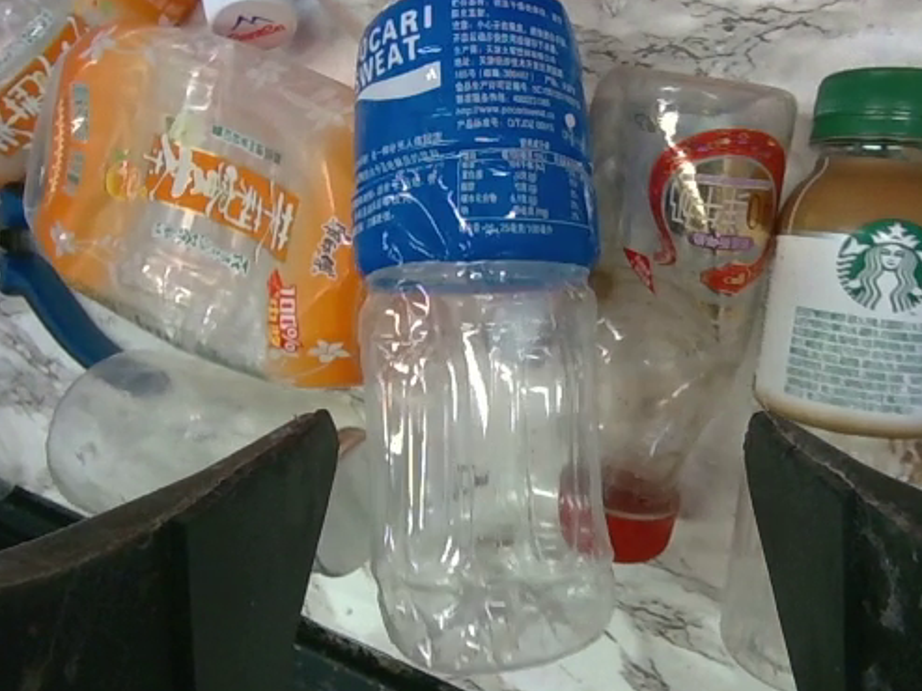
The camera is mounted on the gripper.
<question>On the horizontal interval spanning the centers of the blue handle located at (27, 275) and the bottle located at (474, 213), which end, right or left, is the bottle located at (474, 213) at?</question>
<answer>Right</answer>
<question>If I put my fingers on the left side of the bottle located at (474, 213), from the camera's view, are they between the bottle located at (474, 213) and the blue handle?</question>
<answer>Yes</answer>
